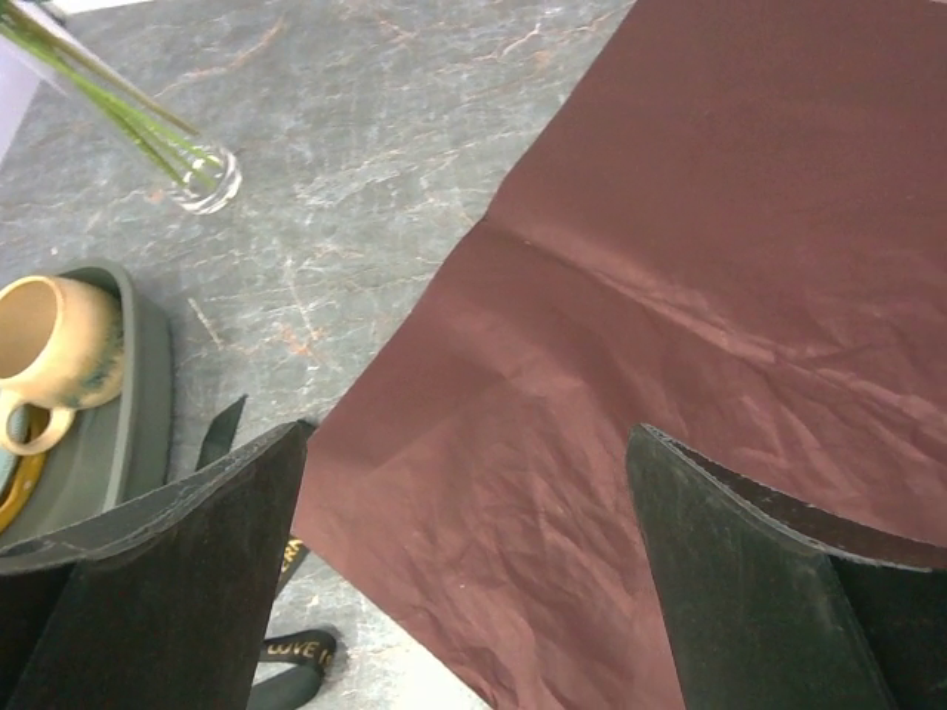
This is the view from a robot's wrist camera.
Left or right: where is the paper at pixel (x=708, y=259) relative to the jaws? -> right
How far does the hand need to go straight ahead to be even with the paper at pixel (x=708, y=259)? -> 20.9 cm
